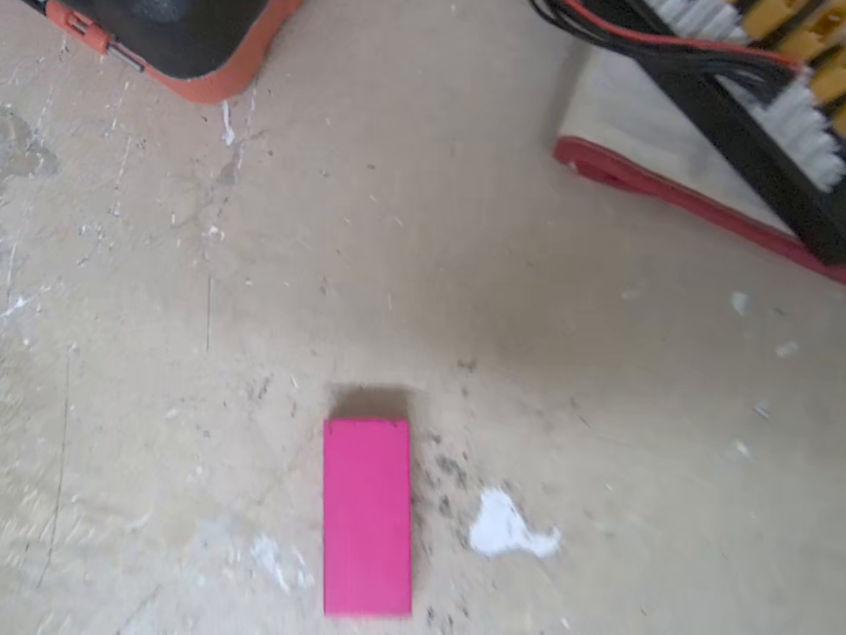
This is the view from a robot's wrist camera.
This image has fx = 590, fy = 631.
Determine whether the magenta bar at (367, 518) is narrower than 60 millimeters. yep
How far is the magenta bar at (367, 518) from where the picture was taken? Roughly 0.191 meters from the viewpoint.
